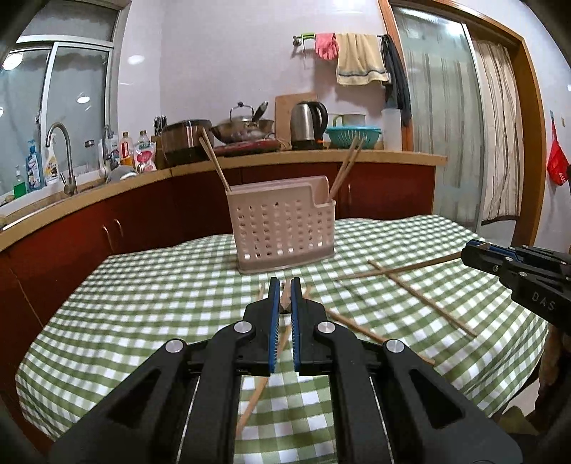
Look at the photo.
Question: distance from the kitchen counter seen at (x=321, y=157) to the kettle seen at (x=309, y=123)?
Answer: 27.5 cm

Question: How far off is the kitchen counter seen at (x=321, y=157) from whoever took this picture?
Answer: 71.8 cm

Question: Compare the depth of the kettle seen at (x=309, y=123) and the point at (x=328, y=125); which is closer to the camera?
Answer: the kettle seen at (x=309, y=123)

Question: If you stretched a string from the point at (x=282, y=47) straight to the pale perforated utensil holder seen at (x=284, y=228), how long would it be?
Answer: 133.7 cm

Question: Camera-to-pale perforated utensil holder seen at (x=284, y=228) range?
Answer: 36.6 cm

Question: Using depth, how far is the point at (x=278, y=181) from the point at (x=190, y=225)?
Answer: 71.8 cm

Question: distance between the point at (x=328, y=125) and the point at (x=312, y=258)?
Answer: 92.5 cm

